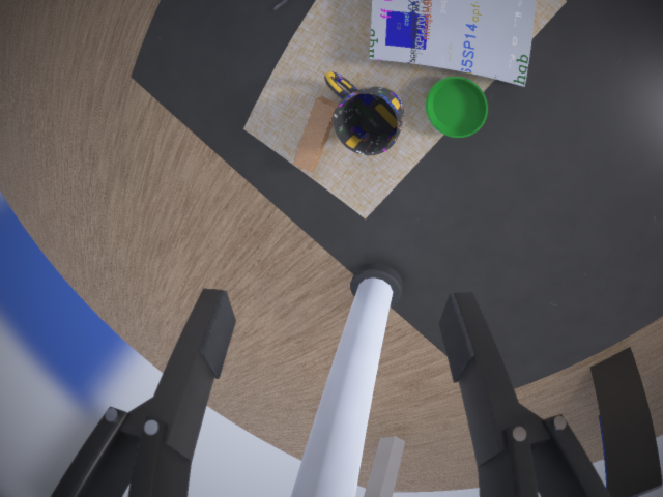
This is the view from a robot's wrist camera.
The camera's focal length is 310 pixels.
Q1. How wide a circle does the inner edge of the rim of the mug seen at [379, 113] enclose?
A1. Approx. 0.065 m

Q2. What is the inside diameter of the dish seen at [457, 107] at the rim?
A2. Approx. 0.071 m

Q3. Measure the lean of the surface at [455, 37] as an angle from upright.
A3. Approx. 90°

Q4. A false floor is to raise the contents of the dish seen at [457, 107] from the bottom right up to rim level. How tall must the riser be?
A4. Approx. 0.013 m

